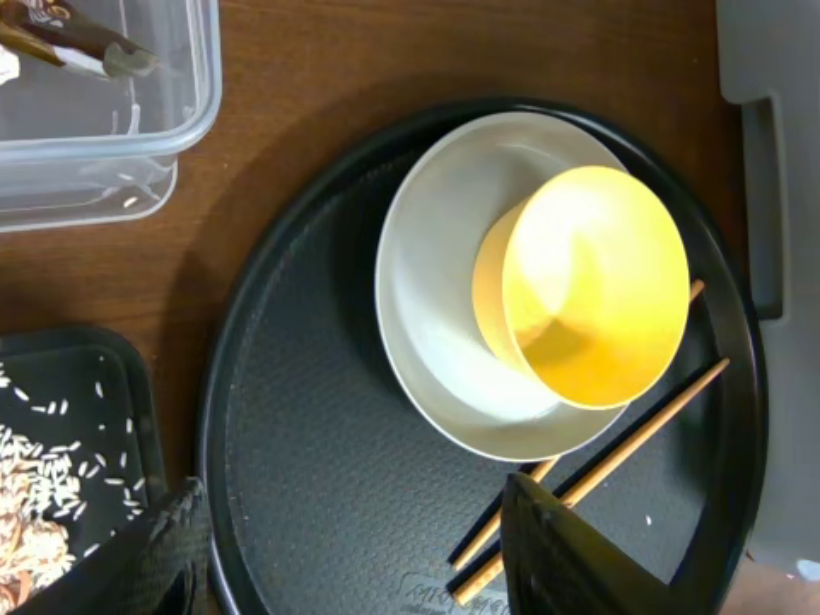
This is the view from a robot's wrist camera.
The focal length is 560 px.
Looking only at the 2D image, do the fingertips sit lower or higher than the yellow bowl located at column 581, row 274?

Lower.

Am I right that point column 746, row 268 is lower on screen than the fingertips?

No.

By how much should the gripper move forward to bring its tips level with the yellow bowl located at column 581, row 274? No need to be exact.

Roughly 23 cm.

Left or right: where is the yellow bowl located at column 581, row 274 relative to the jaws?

Right.

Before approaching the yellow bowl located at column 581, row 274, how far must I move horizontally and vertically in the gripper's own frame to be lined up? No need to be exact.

Right 13 cm, down 5 cm.

